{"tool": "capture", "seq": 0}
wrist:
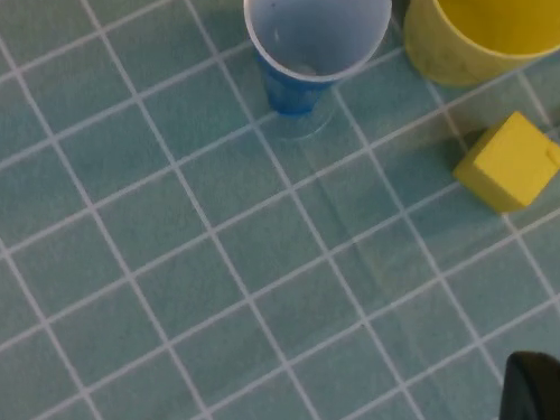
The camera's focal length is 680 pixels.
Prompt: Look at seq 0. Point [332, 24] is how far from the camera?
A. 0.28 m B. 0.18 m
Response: A. 0.28 m

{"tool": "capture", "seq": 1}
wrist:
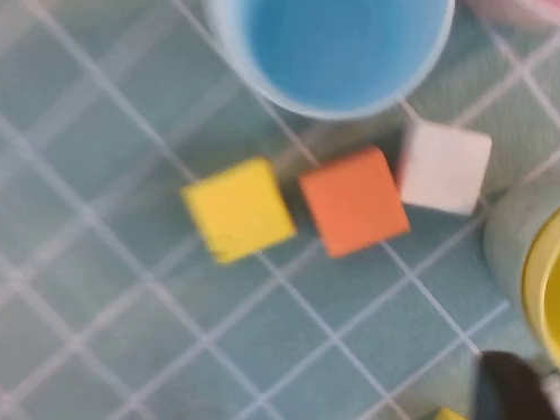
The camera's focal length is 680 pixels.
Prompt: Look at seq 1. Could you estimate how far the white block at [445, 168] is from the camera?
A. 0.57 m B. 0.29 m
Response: B. 0.29 m

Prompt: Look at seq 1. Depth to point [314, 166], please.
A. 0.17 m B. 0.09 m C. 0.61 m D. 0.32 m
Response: D. 0.32 m

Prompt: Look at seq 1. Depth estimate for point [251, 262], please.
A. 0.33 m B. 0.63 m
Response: A. 0.33 m

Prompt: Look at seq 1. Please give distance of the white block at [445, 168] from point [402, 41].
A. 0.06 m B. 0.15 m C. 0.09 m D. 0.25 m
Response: A. 0.06 m

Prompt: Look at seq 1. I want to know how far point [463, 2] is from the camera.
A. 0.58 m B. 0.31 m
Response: B. 0.31 m

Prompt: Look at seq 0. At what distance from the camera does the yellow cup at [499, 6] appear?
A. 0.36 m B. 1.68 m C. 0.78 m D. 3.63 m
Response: A. 0.36 m

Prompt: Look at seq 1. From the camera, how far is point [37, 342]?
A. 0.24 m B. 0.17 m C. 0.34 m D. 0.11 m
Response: C. 0.34 m

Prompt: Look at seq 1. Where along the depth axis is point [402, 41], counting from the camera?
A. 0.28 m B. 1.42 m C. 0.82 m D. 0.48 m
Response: A. 0.28 m

